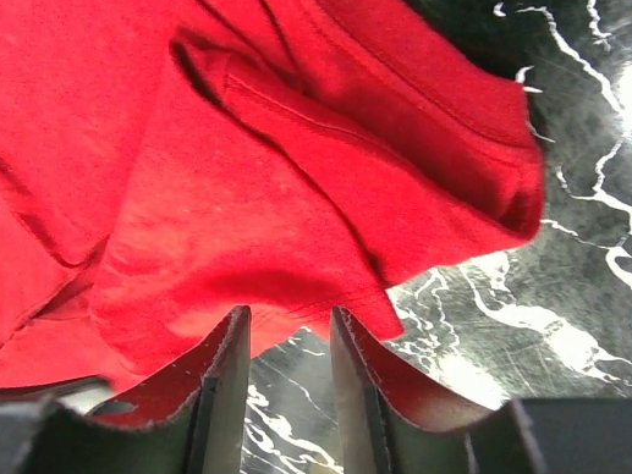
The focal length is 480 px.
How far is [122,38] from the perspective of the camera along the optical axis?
0.620 feet

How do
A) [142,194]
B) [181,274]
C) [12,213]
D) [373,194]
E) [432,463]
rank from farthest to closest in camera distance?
[12,213], [181,274], [142,194], [373,194], [432,463]

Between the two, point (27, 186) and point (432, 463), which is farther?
point (27, 186)

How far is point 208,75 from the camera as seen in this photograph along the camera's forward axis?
176 mm

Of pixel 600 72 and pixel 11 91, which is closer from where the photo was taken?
pixel 600 72

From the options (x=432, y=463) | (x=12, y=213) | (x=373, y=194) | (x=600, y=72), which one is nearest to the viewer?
(x=432, y=463)

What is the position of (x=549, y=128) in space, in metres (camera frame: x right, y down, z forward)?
(0.078, -0.036, 0.164)

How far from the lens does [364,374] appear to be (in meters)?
0.091

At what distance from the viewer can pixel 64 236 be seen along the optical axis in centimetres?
28.3

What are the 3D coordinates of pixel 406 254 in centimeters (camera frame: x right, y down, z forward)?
(3.7, 0.7, 19.6)

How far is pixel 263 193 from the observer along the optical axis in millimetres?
204

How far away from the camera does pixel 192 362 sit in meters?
0.098

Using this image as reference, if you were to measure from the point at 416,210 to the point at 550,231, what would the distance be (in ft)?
0.176

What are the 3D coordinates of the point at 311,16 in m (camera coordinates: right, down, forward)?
(-0.002, -0.073, 0.160)

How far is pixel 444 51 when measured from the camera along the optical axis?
15.7 cm

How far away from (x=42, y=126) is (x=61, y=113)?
0.020 m

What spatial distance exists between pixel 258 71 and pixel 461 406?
140 millimetres

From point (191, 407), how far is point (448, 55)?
134 millimetres

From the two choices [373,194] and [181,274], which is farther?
[181,274]

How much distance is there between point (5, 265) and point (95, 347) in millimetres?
96

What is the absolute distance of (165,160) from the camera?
208mm

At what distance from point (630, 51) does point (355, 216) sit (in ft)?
0.337

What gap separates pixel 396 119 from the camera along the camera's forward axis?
0.562ft
